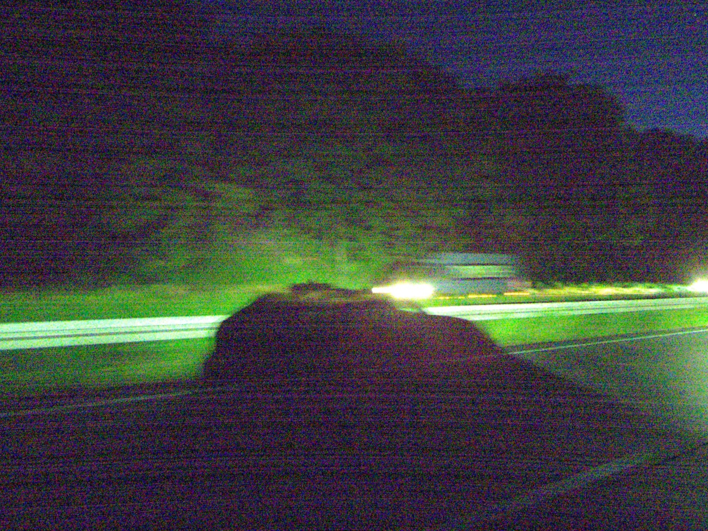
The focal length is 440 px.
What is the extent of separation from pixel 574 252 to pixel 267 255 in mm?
33796

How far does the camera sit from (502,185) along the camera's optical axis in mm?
31582

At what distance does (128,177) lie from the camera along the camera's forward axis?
73.9 ft

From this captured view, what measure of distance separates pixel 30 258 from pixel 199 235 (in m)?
9.01

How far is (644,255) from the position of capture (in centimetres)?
4887

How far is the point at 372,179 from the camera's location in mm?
26113

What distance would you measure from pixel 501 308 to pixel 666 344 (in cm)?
349

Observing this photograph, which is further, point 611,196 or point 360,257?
point 611,196

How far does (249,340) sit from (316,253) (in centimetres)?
2300

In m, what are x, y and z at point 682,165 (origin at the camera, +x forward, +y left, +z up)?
(48.58, -35.68, 10.41)

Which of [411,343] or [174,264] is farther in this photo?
[174,264]

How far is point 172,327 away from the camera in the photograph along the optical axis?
234 inches

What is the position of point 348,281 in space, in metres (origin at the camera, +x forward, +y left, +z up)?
(29.56, 0.40, -1.05)

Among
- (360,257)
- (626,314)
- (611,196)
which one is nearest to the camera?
(626,314)

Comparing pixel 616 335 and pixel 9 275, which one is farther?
pixel 9 275

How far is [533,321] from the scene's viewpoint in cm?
1026

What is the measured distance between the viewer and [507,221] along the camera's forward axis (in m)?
30.7

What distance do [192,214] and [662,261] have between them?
55.1 meters

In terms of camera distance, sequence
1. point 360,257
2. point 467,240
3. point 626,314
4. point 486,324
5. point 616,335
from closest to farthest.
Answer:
point 486,324 < point 616,335 < point 626,314 < point 360,257 < point 467,240

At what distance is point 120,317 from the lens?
5533 mm

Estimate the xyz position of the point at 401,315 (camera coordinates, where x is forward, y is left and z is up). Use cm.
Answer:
(809, -88, -89)

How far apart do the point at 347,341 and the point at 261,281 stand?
20037 mm

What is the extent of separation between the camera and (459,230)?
134 feet
